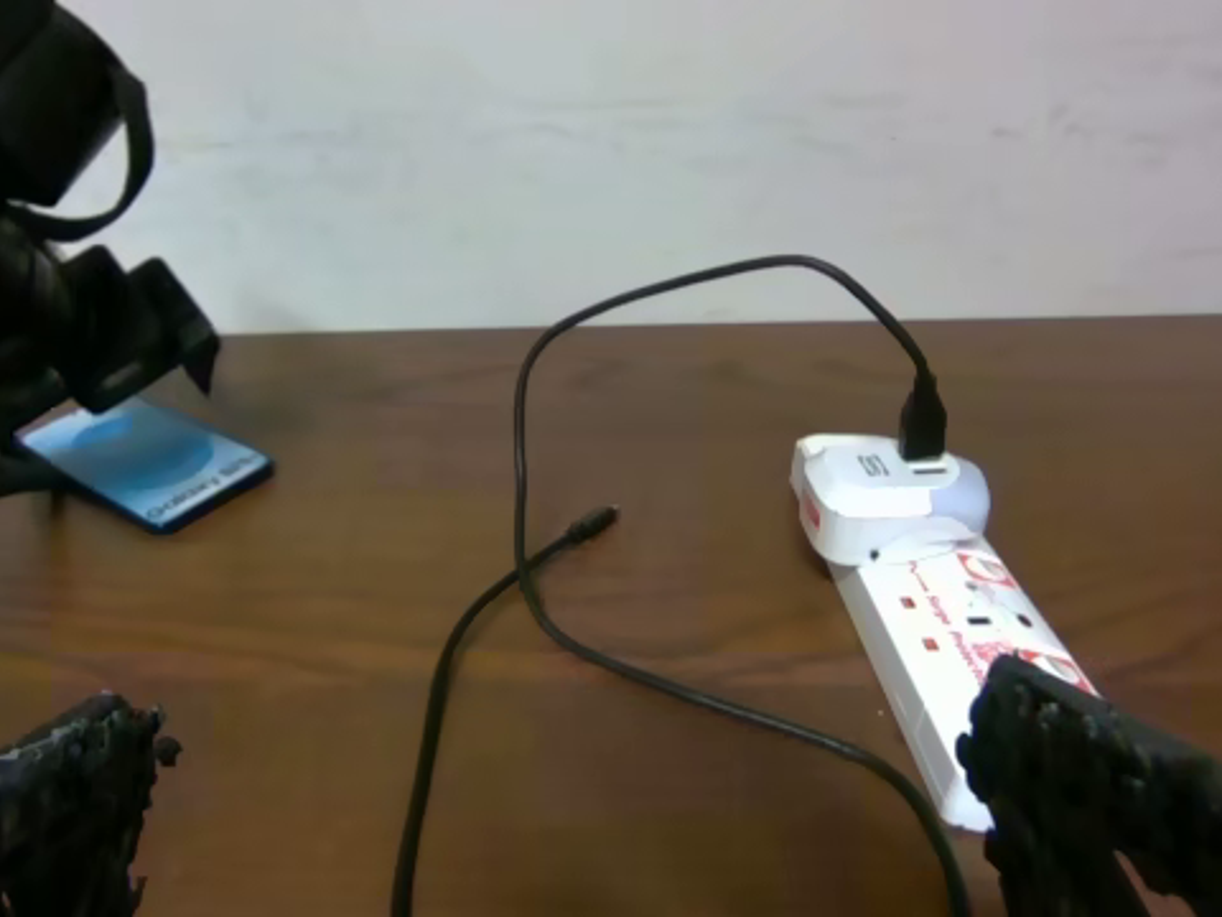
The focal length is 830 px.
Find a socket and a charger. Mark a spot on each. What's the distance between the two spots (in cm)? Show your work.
Socket: at (948, 599), depth ≈ 31.2 cm
Charger: at (894, 497), depth ≈ 32.7 cm
Offset in the image plane ≈ 4.0 cm
Depth offset = 32.7 − 31.2 = 1.5 cm
Total distance = √(offset in the image plane² + depth offset²) = √(4.0² + 1.5²) = 4.3 cm
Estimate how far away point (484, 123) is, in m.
0.539
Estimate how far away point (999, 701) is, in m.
0.089
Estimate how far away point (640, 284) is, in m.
0.593
